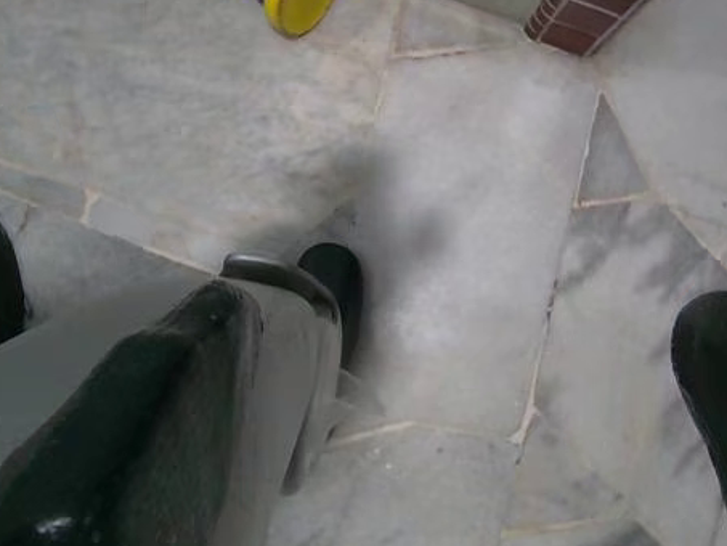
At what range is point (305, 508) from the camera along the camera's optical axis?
2.089 feet

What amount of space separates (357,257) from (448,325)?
10.9 cm

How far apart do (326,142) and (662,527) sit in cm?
50.2

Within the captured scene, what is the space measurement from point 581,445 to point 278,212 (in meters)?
0.372

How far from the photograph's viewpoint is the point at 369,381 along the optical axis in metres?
0.633

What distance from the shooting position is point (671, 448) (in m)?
0.627

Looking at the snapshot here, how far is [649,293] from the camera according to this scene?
626 millimetres

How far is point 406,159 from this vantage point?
0.629 meters

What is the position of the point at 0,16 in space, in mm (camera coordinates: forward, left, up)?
(643, 338, 239)

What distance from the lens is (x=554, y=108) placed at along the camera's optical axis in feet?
2.046

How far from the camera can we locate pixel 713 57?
61.8 cm

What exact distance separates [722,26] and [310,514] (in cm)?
62.1

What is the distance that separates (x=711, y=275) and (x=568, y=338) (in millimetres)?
156

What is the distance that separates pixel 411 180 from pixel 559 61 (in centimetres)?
18.3

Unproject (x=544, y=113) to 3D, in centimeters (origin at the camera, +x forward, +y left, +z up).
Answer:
(62.4, -17.5, 15.4)

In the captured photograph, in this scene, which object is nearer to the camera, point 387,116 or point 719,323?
point 719,323

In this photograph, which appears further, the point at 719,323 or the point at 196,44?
the point at 196,44

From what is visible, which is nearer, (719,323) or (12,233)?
(719,323)

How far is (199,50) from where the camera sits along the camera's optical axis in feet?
2.079

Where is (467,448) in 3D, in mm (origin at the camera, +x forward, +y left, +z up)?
(632, -102, -171)

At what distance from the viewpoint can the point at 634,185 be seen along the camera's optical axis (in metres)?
0.625
